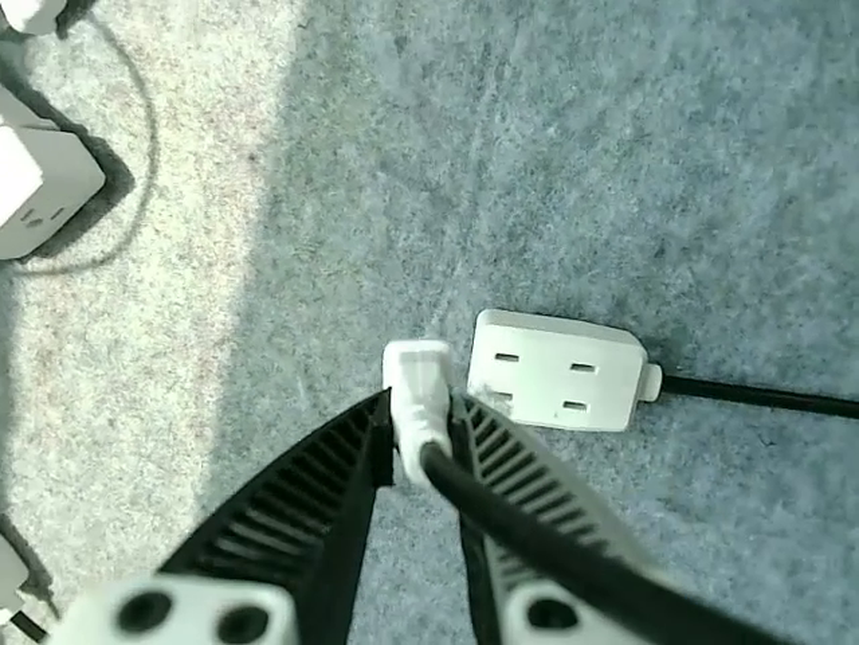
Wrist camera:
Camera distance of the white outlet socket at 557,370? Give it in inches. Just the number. 6.9
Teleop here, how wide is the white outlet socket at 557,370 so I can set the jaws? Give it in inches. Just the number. 1.3
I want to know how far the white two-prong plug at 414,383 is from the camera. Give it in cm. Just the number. 13.2
